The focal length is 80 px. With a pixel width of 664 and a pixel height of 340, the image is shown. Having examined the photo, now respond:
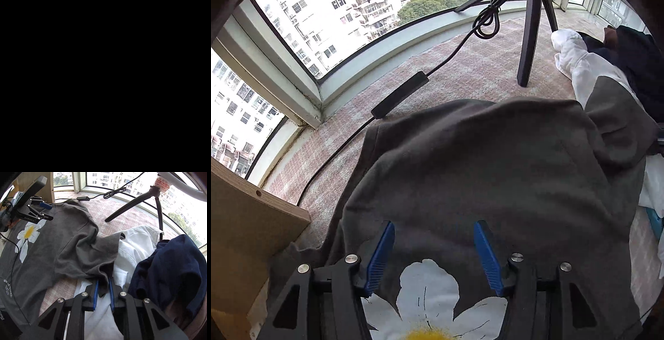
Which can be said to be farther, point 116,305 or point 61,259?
point 61,259

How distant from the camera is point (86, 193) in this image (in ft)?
0.963

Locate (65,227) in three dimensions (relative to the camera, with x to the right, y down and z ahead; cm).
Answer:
(-10.6, -8.8, 19.2)

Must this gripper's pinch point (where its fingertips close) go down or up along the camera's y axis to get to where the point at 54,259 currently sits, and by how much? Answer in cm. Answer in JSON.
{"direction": "up", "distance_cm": 3.5}

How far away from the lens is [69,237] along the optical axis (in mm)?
178

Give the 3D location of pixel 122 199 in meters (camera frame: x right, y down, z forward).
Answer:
(0.085, -0.271, 0.284)

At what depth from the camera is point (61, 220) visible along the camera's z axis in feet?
0.663

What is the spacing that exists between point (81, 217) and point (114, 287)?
198 millimetres

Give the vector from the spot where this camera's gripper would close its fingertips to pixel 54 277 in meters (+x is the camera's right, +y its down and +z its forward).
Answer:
(-0.115, 0.006, 0.024)

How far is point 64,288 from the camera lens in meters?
0.156

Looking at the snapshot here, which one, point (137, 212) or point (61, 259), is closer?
point (61, 259)

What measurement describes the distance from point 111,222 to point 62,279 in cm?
22.1

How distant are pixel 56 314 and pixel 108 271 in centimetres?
9.0

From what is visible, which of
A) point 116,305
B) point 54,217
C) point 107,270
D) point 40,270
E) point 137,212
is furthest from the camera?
point 137,212

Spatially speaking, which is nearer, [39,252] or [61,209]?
[39,252]

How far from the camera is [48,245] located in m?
0.173

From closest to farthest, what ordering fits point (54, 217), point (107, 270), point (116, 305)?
point (116, 305), point (107, 270), point (54, 217)

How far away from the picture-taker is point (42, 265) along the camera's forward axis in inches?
6.08

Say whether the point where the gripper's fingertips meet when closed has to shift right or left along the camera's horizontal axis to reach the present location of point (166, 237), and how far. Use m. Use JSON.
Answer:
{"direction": "right", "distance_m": 0.263}

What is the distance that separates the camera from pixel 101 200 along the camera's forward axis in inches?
11.03

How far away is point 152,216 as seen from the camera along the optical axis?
0.281 metres

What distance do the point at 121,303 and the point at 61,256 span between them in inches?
5.85

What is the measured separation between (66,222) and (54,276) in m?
0.153

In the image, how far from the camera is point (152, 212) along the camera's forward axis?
271 mm

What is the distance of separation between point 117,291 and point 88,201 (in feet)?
1.149

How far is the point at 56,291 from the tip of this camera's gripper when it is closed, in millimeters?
125

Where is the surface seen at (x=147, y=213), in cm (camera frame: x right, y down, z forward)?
(19.8, -20.9, 28.2)
